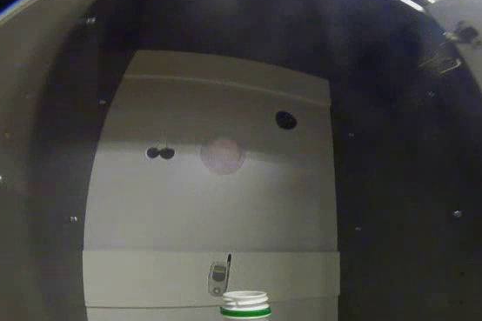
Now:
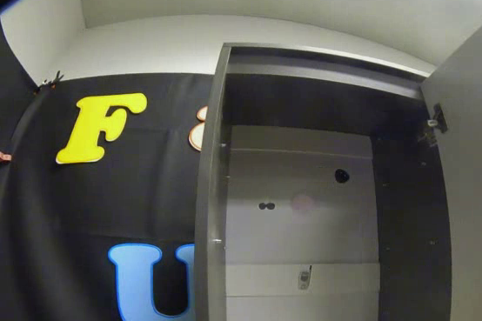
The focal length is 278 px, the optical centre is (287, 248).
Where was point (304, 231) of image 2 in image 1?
[222, 198]
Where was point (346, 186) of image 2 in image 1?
[292, 135]
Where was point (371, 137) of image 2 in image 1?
[330, 79]
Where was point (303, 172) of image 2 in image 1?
[227, 107]
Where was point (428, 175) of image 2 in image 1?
[443, 107]
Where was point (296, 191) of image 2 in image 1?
[212, 133]
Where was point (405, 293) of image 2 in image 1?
[393, 302]
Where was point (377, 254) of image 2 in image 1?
[334, 239]
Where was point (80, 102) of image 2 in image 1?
out of view
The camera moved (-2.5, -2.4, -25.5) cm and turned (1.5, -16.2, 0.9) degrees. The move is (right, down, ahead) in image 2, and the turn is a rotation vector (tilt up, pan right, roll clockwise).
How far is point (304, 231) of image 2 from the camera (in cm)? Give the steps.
In image 1: (222, 198)
Lens distortion: too large to triangulate
Depth by eye: about 62.5 cm
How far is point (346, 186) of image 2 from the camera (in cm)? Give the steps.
In image 1: (292, 135)
Lens distortion: too large to triangulate
Depth by eye: about 64.8 cm
